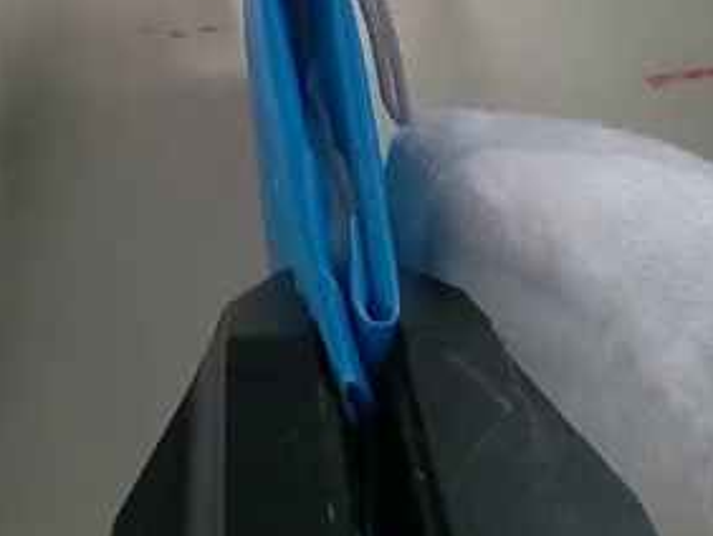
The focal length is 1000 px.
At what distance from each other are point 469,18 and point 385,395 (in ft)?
0.69

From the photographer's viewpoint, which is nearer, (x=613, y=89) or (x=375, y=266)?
(x=375, y=266)

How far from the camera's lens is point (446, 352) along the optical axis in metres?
0.08

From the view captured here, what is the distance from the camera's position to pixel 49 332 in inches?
6.96

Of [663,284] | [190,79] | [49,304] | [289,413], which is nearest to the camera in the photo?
[289,413]

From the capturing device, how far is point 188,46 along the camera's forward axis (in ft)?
0.84

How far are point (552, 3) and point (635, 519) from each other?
229 millimetres

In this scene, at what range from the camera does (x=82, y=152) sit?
0.22m

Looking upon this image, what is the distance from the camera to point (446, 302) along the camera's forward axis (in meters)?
0.09

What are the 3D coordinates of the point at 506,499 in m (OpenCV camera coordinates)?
(0.010, 0.015, 0.067)

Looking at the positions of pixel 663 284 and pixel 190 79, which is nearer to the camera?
pixel 663 284

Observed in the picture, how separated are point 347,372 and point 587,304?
3.1 cm

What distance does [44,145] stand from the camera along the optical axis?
221 millimetres

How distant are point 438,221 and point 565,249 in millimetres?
12

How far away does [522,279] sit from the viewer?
0.10 meters

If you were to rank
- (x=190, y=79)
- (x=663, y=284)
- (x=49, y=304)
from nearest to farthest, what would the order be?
1. (x=663, y=284)
2. (x=49, y=304)
3. (x=190, y=79)

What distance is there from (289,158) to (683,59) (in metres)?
0.19

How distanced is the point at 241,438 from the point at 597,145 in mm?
57

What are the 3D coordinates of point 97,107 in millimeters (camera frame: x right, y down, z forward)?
(-62, -38, 233)

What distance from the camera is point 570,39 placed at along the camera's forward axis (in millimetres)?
263

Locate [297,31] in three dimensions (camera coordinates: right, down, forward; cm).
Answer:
(-0.6, -2.5, 10.4)

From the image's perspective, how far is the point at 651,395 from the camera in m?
0.10
